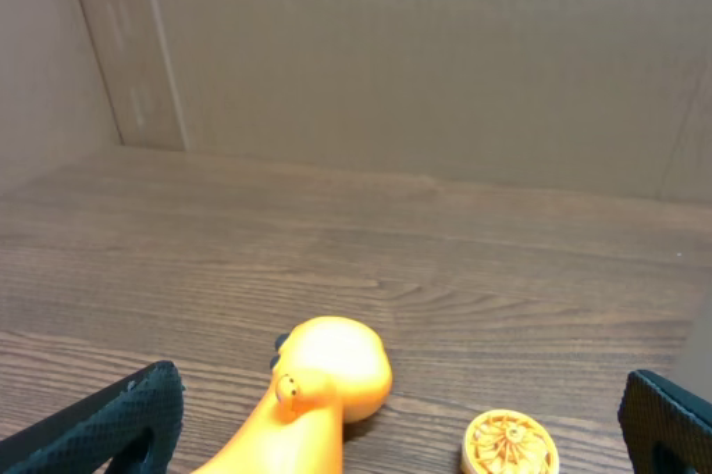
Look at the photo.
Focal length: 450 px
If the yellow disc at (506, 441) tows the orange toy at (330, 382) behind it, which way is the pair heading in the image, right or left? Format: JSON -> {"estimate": "right"}
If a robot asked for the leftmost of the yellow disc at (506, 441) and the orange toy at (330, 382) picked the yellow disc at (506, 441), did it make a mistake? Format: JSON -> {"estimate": "yes"}
